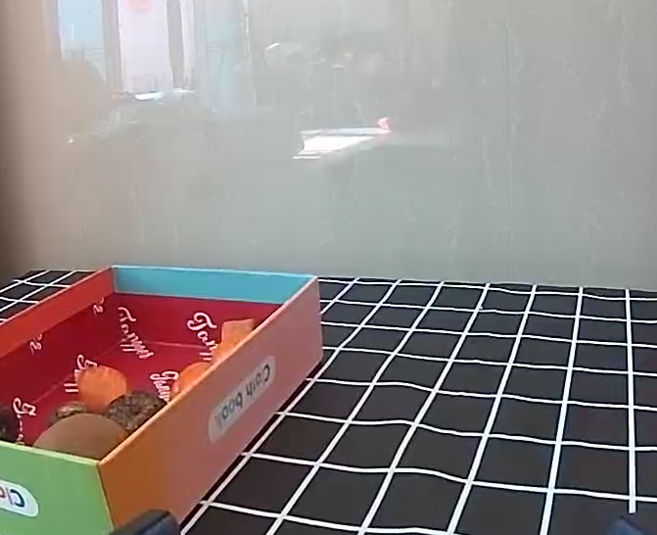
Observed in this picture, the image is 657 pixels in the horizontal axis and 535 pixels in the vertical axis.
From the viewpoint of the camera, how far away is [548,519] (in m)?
0.29

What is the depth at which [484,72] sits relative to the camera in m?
0.60

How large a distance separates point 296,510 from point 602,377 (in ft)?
0.70

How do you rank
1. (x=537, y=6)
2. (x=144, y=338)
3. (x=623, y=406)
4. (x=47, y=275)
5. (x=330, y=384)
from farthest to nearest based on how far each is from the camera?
1. (x=47, y=275)
2. (x=537, y=6)
3. (x=144, y=338)
4. (x=330, y=384)
5. (x=623, y=406)

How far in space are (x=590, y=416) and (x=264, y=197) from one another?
0.41m

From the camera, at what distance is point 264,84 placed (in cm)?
67.1

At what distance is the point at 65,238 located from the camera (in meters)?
0.81

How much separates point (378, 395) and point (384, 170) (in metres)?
0.28

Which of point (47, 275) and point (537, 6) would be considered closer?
point (537, 6)

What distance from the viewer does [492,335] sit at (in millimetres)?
497

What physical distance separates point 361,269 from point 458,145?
0.15 metres

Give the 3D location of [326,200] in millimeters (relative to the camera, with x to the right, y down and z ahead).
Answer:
(-2, -63, 680)

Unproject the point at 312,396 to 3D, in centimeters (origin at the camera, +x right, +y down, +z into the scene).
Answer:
(-1.0, 7.6, 42.8)

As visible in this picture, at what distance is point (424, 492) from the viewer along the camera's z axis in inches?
12.67

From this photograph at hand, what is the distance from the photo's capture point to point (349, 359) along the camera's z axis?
476mm

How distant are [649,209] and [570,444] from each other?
0.30 m

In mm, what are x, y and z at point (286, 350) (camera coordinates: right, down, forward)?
(-24, 47, 416)

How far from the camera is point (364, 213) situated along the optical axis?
66.9 cm

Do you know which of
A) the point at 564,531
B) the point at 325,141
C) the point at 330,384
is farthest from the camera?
the point at 325,141

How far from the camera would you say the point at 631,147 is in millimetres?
568

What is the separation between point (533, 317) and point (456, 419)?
0.17 metres

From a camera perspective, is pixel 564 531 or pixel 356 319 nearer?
pixel 564 531

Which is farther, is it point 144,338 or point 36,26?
point 36,26
